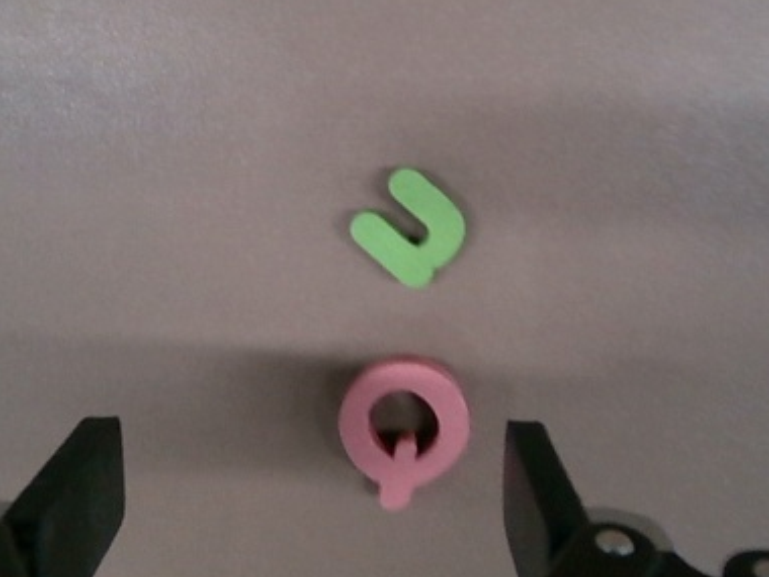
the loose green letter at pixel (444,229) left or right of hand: Right
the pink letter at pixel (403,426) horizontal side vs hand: Right
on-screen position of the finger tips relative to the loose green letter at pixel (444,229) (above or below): Below
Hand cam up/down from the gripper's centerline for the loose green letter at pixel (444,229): Up
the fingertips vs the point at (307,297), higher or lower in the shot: Lower
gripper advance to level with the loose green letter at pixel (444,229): 3.3cm
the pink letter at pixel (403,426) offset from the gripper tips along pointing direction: 4.1cm
